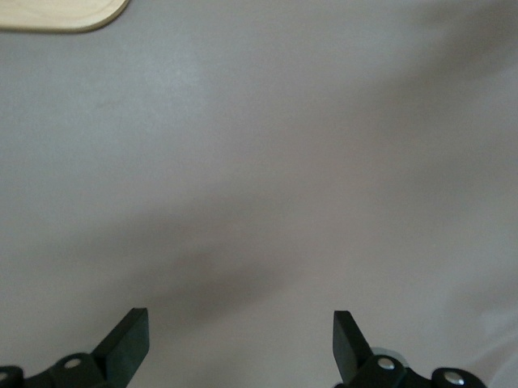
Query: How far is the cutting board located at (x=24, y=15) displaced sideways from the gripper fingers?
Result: 7.8 inches to the left.
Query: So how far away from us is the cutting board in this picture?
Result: 10.9 inches.
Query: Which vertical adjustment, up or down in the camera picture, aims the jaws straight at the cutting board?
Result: Up.
